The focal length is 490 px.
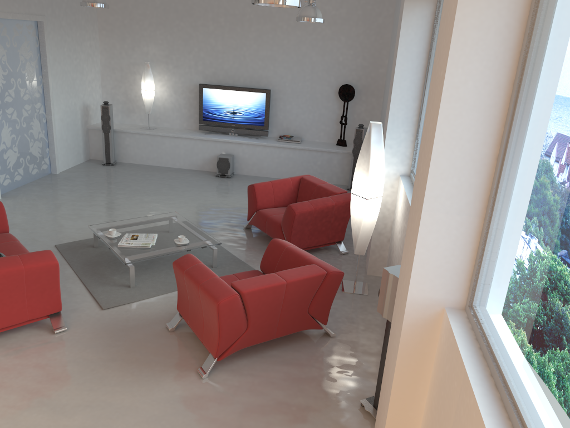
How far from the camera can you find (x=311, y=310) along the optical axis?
4.11m

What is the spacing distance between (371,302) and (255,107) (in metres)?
5.31

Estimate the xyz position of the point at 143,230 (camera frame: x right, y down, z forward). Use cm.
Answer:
(-163, 19, 567)

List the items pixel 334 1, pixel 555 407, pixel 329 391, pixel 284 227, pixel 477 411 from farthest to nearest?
pixel 334 1 → pixel 284 227 → pixel 329 391 → pixel 477 411 → pixel 555 407

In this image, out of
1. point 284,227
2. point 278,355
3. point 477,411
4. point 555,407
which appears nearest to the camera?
point 555,407

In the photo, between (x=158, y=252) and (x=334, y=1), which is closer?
(x=158, y=252)

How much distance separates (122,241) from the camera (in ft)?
17.3

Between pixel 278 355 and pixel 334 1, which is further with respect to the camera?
pixel 334 1

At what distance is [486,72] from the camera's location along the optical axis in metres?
2.21

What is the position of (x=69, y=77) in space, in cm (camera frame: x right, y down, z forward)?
(-377, -239, 863)

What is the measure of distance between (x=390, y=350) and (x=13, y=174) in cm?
679

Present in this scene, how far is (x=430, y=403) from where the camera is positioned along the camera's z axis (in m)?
2.71

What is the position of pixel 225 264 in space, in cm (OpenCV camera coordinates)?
(-68, 58, 562)

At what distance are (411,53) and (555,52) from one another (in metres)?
3.13

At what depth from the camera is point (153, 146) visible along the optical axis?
9.41 m

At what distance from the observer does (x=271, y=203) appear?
6453 mm

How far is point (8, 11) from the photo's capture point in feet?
22.8

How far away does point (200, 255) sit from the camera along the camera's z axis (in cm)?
581

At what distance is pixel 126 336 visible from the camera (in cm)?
420

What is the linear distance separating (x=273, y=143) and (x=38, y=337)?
578 cm

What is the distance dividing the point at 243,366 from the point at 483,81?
9.09 ft

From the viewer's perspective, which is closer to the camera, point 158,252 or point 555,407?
point 555,407

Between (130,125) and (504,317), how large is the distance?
8.93m
